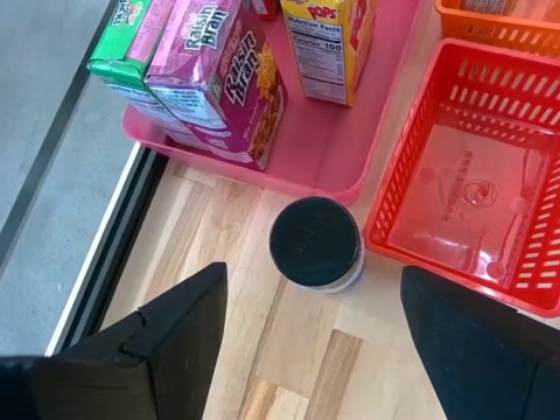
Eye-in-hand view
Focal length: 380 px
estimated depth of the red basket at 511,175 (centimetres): 27
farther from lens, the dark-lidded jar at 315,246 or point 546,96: point 546,96
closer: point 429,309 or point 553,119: point 429,309
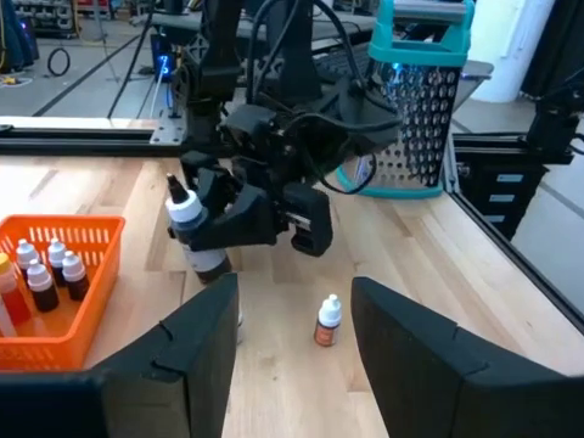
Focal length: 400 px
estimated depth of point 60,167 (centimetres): 56
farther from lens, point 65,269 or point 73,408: point 65,269
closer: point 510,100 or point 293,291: point 293,291
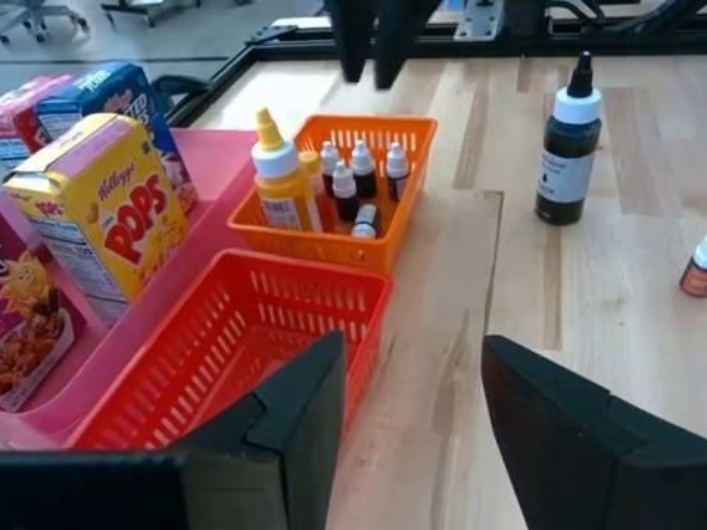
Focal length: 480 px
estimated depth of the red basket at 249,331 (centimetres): 31
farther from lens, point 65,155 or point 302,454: point 65,155
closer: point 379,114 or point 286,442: point 286,442
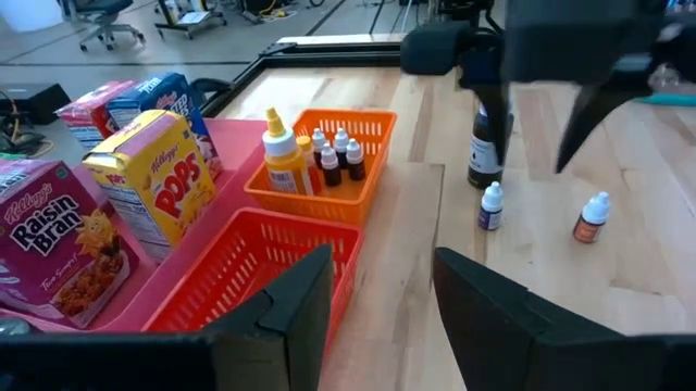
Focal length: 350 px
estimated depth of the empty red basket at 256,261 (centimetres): 31
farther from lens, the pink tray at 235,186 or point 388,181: point 388,181
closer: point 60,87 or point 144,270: point 144,270
